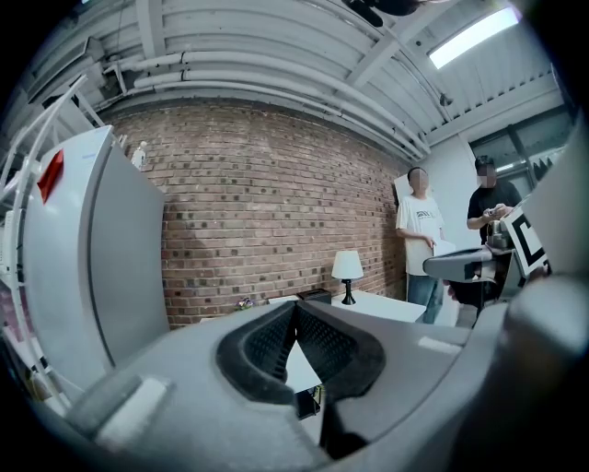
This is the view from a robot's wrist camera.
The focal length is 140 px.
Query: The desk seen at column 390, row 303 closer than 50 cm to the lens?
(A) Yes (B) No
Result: (B) No
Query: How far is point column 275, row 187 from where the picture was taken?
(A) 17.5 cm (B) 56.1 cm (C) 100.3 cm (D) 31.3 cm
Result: (C) 100.3 cm
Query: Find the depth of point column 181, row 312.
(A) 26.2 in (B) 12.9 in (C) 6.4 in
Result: (A) 26.2 in
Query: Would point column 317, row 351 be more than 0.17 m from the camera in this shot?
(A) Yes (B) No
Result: (B) No
